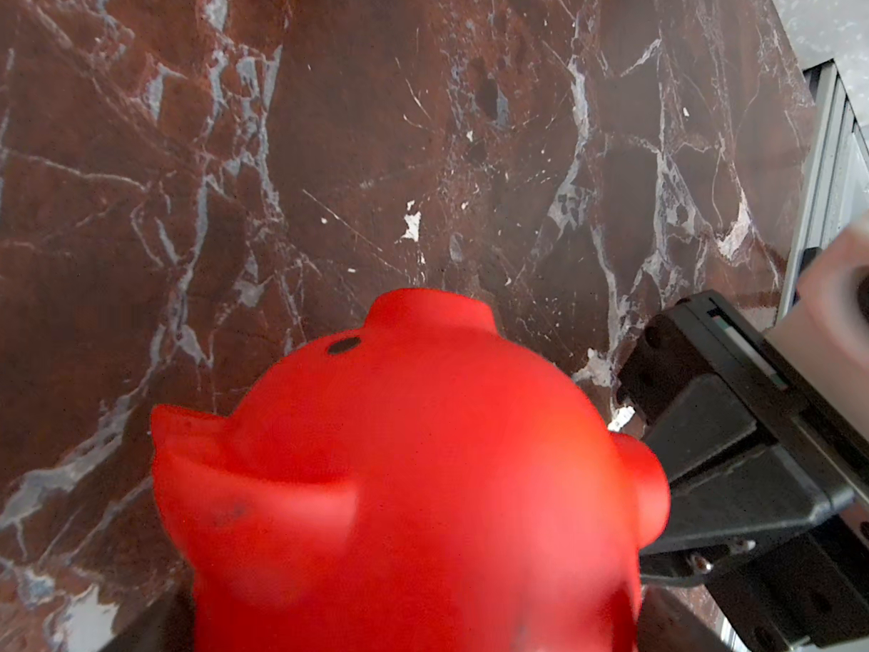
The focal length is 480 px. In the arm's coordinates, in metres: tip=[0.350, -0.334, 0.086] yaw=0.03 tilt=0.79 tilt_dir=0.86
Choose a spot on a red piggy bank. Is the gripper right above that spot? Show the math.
Red piggy bank: at (414, 513)
Where the gripper would land: (413, 614)
Offset right in the image ≈ -0.014 m
Offset up in the image ≈ 0.024 m
Image right, in the arm's axes = (cos(yaw), sin(yaw)) = (cos(0.03), sin(0.03)) = (1.000, 0.030)
Image up, in the arm's axes = (-sin(yaw), cos(yaw)) = (-0.030, 1.000)
Move = offset right × image right + offset up × image up = -0.014 × (1.000, 0.030) + 0.024 × (-0.030, 1.000) = (-0.015, 0.024) m
Target = tip + move = (0.350, -0.334) + (-0.015, 0.024) = (0.335, -0.310) m
Distance to move = √((-0.015)² + 0.024²) = 0.028 m
Lined up (within 0.02 m)? 0.028 ≥ 0.02, so no
